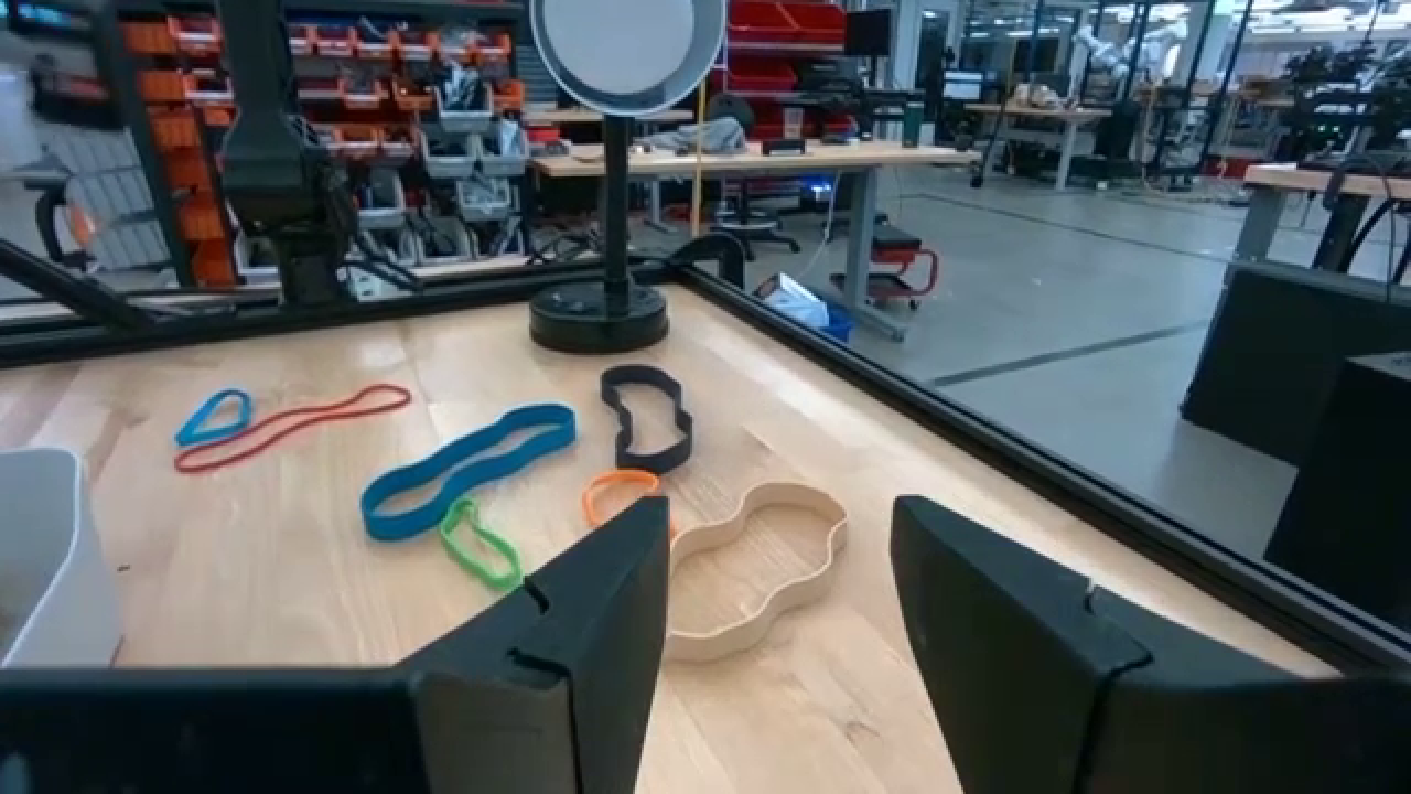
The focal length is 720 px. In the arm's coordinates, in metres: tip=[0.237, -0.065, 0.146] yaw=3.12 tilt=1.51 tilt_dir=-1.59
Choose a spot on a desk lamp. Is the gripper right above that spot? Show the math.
Desk lamp: at (629, 51)
Where the gripper would land: below the picture
Gap right in the picture: about -0.064 m
Gap up in the picture: about 0.421 m
Picture right, in the arm's axes = (cos(yaw), sin(yaw)) = (cos(3.12), sin(3.12)) = (-1.000, 0.022)
Picture up, in the arm's axes = (-sin(yaw), cos(yaw)) = (-0.022, -1.000)
Move = gap right * picture right + gap up * picture up = -0.064 * (-1.000, 0.022) + 0.421 * (-0.022, -1.000) = (0.055, -0.422) m
Target = tip + move = (0.237, -0.065) + (0.055, -0.422) = (0.292, -0.487) m
Distance to move = sqrt(0.055^2 + (-0.422)^2) = 0.426 m
Lined up (within 0.02 m)? 0.426 >= 0.02, so no
